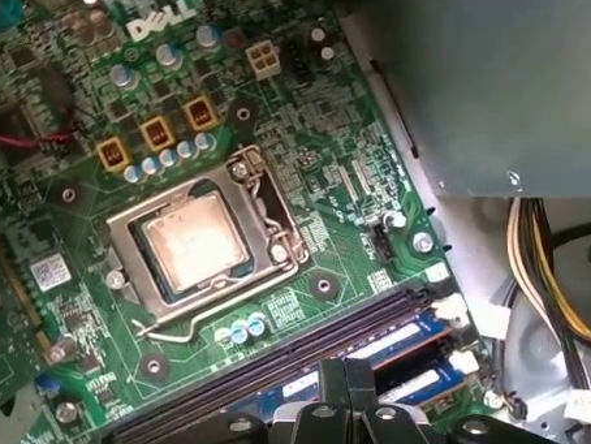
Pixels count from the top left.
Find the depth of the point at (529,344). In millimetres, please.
223mm
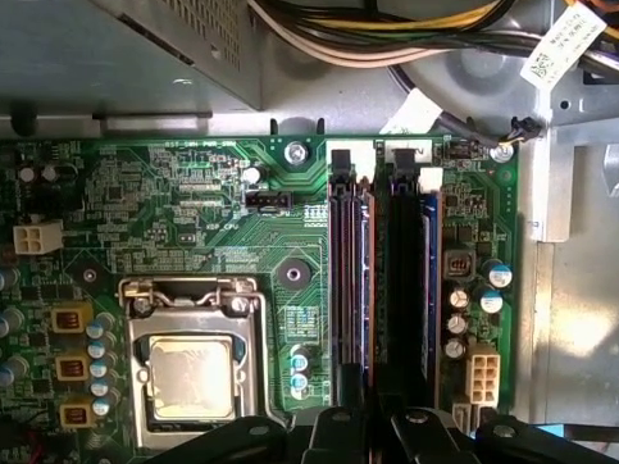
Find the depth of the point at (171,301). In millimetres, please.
185mm
